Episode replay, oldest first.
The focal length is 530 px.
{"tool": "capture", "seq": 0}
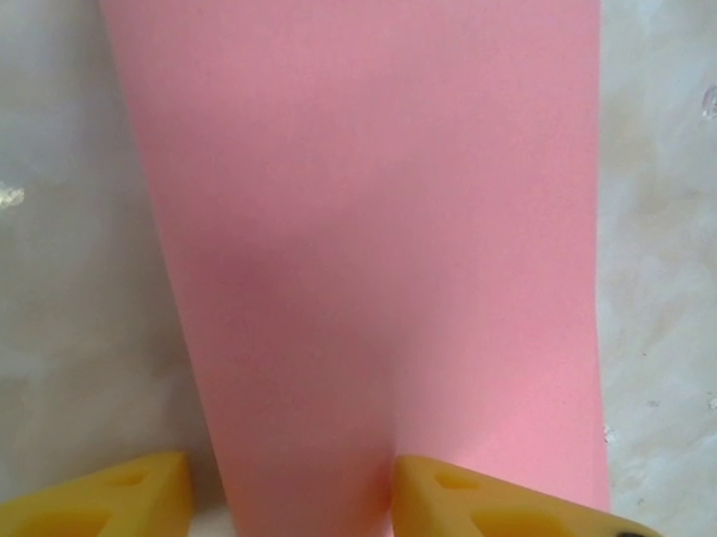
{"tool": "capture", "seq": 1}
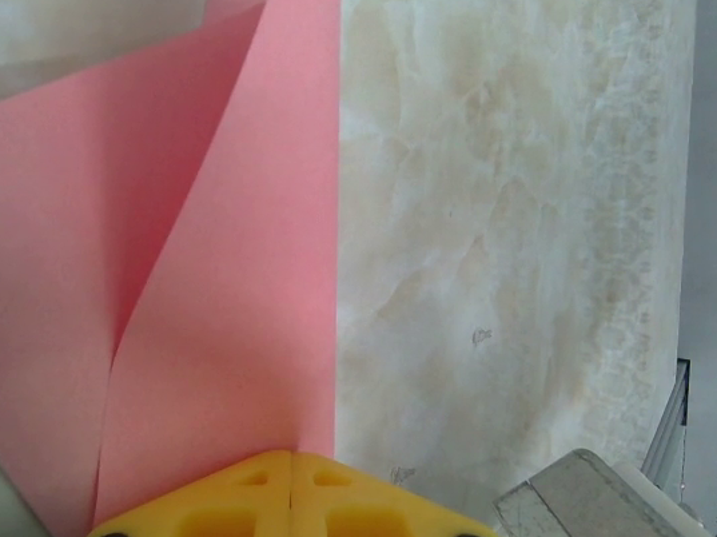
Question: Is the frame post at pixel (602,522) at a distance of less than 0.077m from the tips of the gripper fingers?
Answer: yep

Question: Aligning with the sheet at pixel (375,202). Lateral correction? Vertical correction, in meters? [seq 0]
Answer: right 0.015m, then up 0.045m

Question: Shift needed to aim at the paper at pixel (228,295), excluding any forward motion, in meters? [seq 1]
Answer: left 0.010m, then up 0.034m

